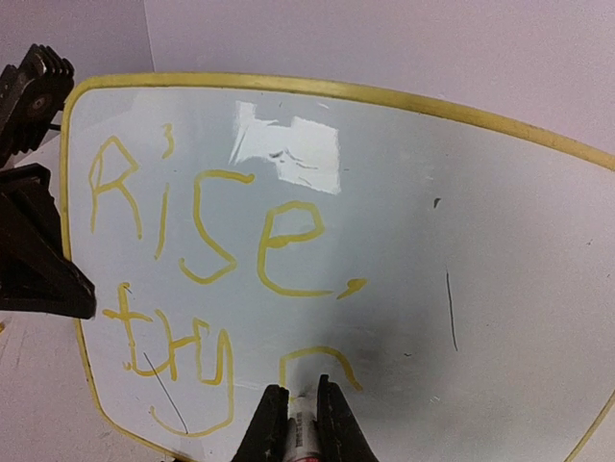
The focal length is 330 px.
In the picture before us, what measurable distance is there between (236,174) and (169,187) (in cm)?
2.9

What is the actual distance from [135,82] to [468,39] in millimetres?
398

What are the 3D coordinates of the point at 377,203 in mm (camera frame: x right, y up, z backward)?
(25, 9, -107)

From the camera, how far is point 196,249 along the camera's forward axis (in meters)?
0.125

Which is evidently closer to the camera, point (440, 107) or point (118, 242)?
point (440, 107)

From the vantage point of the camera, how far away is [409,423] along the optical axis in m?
0.126

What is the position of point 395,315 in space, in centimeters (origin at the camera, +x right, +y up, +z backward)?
(3.5, -3.0, -11.6)

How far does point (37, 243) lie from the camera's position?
0.129 meters

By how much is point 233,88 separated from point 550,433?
0.214 meters

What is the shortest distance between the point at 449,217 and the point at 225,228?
7.9cm

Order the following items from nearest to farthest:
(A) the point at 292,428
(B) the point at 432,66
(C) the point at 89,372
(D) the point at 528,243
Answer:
1. (A) the point at 292,428
2. (D) the point at 528,243
3. (C) the point at 89,372
4. (B) the point at 432,66

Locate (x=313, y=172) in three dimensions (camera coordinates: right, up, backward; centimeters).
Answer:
(0.4, 2.0, -10.9)

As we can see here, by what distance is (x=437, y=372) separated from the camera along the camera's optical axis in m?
0.118

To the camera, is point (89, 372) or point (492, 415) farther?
point (89, 372)

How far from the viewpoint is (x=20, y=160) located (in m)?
0.428

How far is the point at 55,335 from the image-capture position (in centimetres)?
23.3

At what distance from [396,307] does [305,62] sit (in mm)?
467

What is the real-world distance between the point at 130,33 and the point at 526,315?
2.600ft

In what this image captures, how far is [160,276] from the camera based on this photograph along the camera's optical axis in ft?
0.431

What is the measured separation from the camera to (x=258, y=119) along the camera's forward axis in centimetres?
10.7

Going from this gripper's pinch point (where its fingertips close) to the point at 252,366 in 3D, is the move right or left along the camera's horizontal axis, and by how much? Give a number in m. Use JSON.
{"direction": "left", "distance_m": 0.023}

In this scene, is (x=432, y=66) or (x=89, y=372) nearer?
(x=89, y=372)

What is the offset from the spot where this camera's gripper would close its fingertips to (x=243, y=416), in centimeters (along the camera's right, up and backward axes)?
(-3.0, -3.9, -4.9)

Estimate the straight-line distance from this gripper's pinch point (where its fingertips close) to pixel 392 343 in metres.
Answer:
0.042

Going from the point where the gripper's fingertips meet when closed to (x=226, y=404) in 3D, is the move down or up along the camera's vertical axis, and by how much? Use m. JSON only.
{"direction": "down", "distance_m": 0.033}

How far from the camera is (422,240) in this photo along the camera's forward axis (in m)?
0.107

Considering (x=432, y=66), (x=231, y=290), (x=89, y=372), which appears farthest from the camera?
(x=432, y=66)
